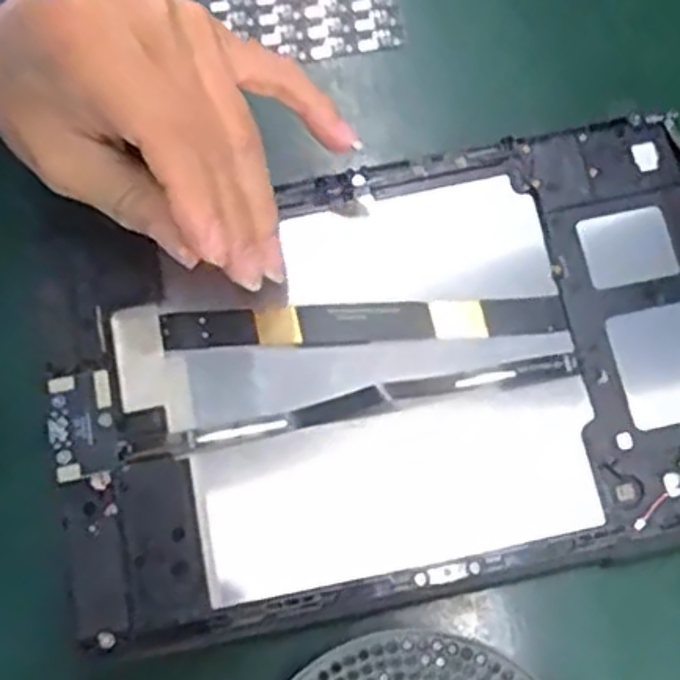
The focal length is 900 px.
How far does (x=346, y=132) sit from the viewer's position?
0.31m

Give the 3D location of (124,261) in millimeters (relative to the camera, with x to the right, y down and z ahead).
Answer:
(-77, -28, 328)

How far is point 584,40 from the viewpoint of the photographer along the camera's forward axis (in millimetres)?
384

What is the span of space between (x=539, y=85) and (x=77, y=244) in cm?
20.1

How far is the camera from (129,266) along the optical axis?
32.7 centimetres

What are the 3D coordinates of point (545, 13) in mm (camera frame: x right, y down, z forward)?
(90, -141, 392)

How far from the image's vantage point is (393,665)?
297mm

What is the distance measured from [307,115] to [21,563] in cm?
18.8

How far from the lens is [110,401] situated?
31.3 centimetres

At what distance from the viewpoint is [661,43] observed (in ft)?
1.24

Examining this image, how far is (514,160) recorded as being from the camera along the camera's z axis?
32.8 centimetres

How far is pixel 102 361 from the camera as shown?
1.045 feet

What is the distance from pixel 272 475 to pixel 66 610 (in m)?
0.19

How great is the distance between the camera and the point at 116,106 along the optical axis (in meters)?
0.27

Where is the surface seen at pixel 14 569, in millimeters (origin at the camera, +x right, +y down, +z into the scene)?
(-116, 83, 326)

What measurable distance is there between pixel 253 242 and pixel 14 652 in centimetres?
16.6
